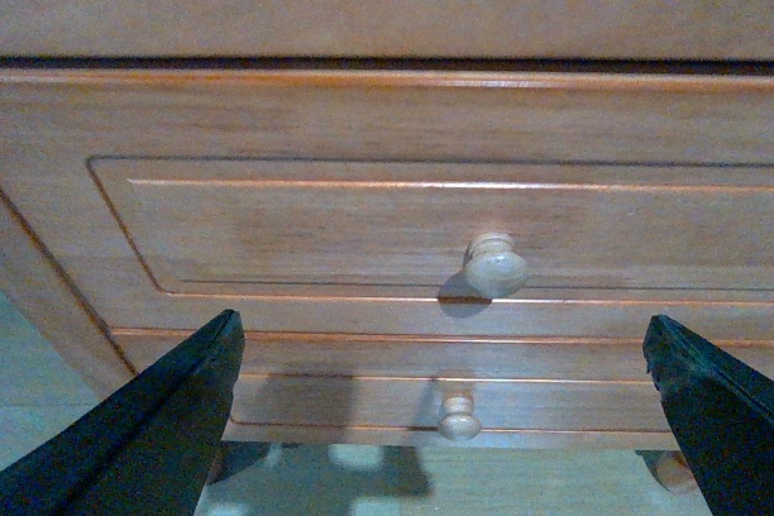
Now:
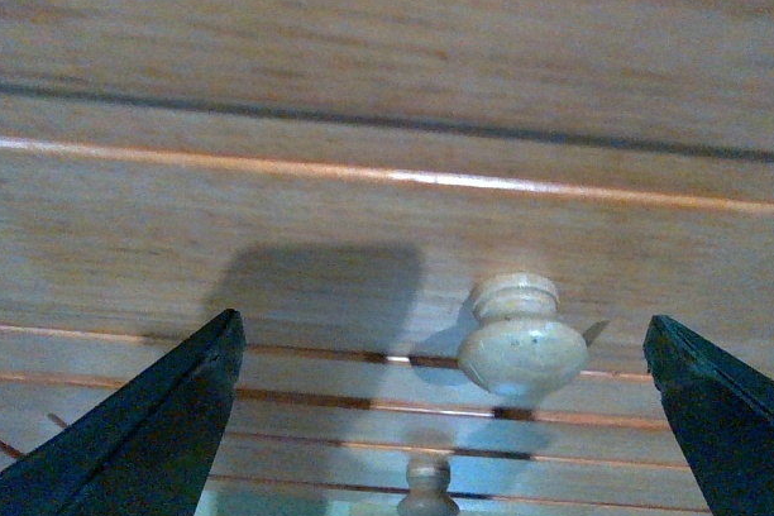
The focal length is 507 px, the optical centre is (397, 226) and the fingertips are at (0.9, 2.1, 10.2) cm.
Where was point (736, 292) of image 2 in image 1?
[609, 236]
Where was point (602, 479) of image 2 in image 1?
[585, 400]
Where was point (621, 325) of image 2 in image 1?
[555, 261]
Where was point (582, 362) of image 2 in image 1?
[525, 272]
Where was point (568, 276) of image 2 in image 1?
[518, 232]
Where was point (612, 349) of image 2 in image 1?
[557, 279]
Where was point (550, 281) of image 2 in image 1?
[508, 235]
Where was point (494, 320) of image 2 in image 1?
[477, 255]
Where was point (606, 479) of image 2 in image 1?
[588, 400]
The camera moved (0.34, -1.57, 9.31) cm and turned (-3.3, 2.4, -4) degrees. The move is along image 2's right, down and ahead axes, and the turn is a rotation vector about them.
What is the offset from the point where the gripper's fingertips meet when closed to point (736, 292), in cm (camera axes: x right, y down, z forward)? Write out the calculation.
In image 1: (609, 236)
Lens distortion: small
With the camera's turn undone = (609, 236) rotated by (3.3, -2.4, 4) degrees = (584, 221)
Disparity in x = 584 - 736 = -152 px
Pixels from centre = 584 - 397 = 187 px
Depth = (focal length × move right - pixels from centre × move ahead) / disparity = (507 × 0.34 - 187 × 9.31) / (-152) = (172.38 - 1740.97) / (-152) = -1568.59 / (-152) = 10.3 cm
Right of the camera = (x - centre x) × depth / focal length = (736 - 397) × 10.3 / 507 = 6.9 cm
Down from the camera = (y - centre y) × depth / focal length = (292 - 226) × 10.3 / 507 = 1.3 cm
From the fingertips = (right, down, depth) - fingertips = (6.9, 1.3, 10.3) - (0.9, 2.1, 10.2) = (6.0, -0.8, 0.1) cm
Is that point where the fingertips would close? no
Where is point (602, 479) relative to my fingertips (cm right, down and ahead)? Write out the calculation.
In image 1: (585, 400)
Lens distortion: small
With the camera's turn undone = (585, 400) rotated by (3.3, -2.4, 4) degrees = (547, 377)
Disparity in y = 377 - 479 = -102 px
Pixels from centre = 377 - 226 = 151 px
Depth = (focal length × move down - pixels from centre × move ahead) / disparity = (507 × (-1.57) - 151 × 9.31) / (-102) = (-795.99 - 1405.81) / (-102) = -2201.8 / (-102) = 21.6 cm
Right of the camera ≈ 8.9 cm
Down from the camera ≈ 10.9 cm
From the fingertips = (right, down, depth) - fingertips = (8.9, 10.9, 21.6) - (0.9, 2.1, 10.2) = (8.0, 8.8, 11.4) cm
Is that point where the fingertips would close? no
